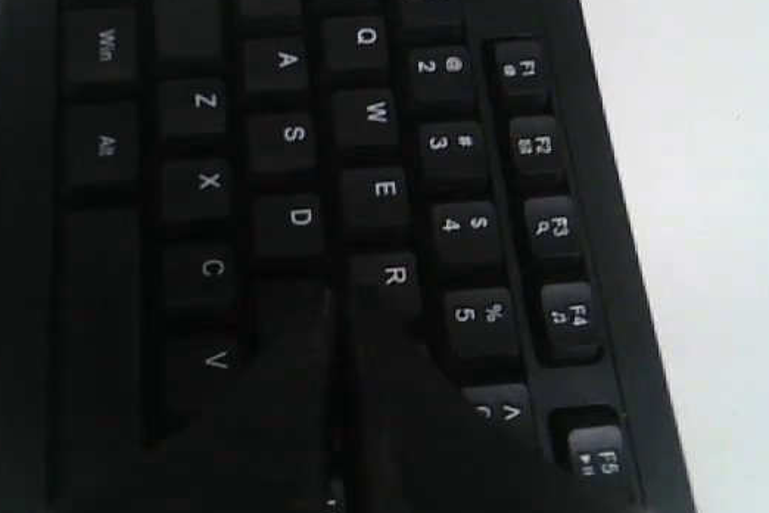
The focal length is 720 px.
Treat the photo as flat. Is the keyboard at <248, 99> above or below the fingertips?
above

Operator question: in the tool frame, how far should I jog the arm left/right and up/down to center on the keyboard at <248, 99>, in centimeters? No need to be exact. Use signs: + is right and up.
(-2, 3)

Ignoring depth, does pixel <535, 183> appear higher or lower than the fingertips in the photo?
higher

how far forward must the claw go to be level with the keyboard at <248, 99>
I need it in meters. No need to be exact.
0.06

